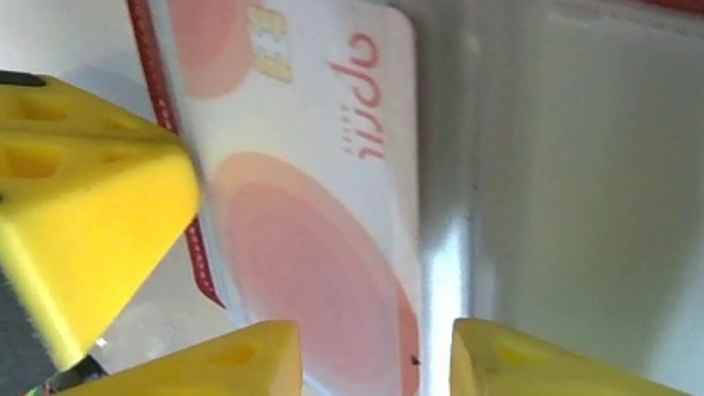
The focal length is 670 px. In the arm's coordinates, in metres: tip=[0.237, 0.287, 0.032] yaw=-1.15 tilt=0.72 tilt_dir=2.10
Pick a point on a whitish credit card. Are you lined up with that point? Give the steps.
Whitish credit card: at (320, 181)
Going straight down, the gripper lands at: (426, 307)
Offset right in the image ~ -0.022 m
Offset up in the image ~ 0.013 m
Image right, in the arm's axes = (cos(yaw), sin(yaw)) = (cos(-1.15), sin(-1.15)) = (0.408, -0.913)
Image up, in the arm's axes = (-sin(yaw), cos(yaw)) = (0.913, 0.408)
Move = offset right * image right + offset up * image up = -0.022 * (0.408, -0.913) + 0.013 * (0.913, 0.408) = (0.003, 0.025) m
Goal = tip + move = (0.237, 0.287) + (0.003, 0.025) = (0.240, 0.312) m
Length of the move = sqrt(0.003**2 + 0.025**2) = 0.025 m
Lined up (within 0.02 m)? 0.025 >= 0.02, so no
